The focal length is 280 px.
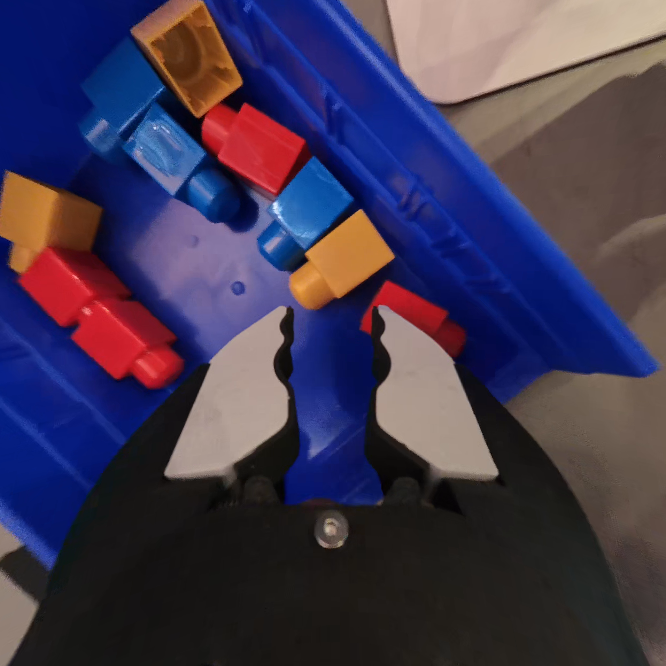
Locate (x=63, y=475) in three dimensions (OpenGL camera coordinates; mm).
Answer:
(-126, -66, -131)

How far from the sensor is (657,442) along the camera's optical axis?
0.185 m

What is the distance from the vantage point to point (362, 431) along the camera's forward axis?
0.197 metres

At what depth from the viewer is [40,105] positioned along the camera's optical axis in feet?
0.500

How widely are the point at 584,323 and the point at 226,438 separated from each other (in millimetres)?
112

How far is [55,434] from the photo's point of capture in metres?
0.138

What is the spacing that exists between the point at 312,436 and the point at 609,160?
0.833ft

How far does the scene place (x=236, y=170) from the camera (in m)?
0.152

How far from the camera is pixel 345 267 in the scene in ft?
0.503

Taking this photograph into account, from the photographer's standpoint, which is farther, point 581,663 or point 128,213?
point 128,213

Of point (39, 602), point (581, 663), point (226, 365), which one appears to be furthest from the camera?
point (39, 602)

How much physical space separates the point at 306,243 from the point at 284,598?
0.142 metres

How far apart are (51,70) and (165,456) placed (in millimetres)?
212

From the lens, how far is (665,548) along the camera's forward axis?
195 mm

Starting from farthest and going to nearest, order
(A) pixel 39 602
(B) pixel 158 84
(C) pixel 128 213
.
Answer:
(A) pixel 39 602, (C) pixel 128 213, (B) pixel 158 84

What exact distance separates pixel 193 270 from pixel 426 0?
0.210 meters

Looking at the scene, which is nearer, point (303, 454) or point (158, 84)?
point (158, 84)

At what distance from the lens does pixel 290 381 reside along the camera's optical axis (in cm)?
20.1

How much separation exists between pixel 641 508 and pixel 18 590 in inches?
23.44

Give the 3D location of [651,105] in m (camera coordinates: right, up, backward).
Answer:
(0.181, 0.129, -0.159)

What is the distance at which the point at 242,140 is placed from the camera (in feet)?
0.486

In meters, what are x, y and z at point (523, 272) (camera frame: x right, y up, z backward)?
(0.064, 0.020, -0.094)

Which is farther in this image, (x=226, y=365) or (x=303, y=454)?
(x=303, y=454)
